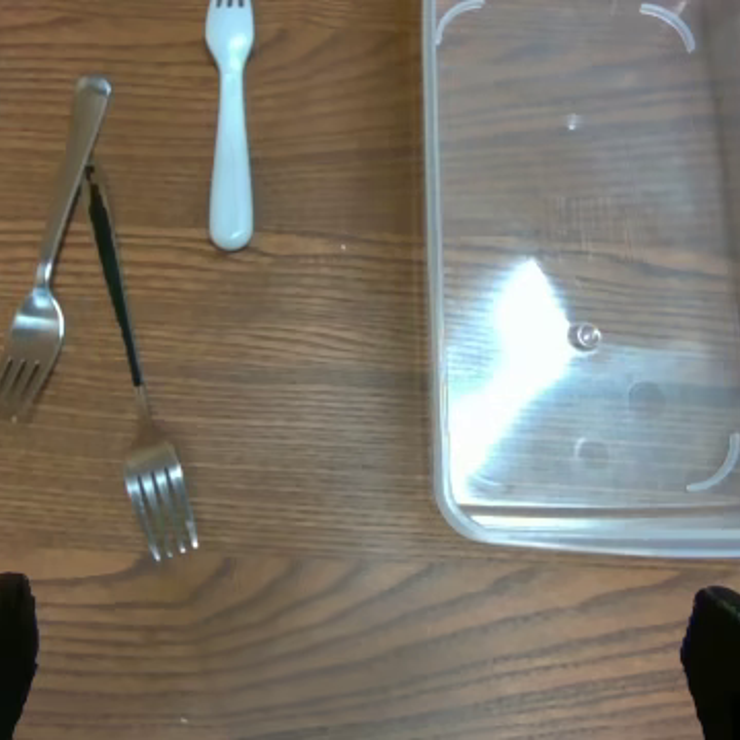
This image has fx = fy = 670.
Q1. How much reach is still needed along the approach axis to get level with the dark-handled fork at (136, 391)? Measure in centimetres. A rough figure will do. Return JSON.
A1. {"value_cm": 21}

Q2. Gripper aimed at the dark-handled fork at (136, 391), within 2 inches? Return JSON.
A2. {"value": false}

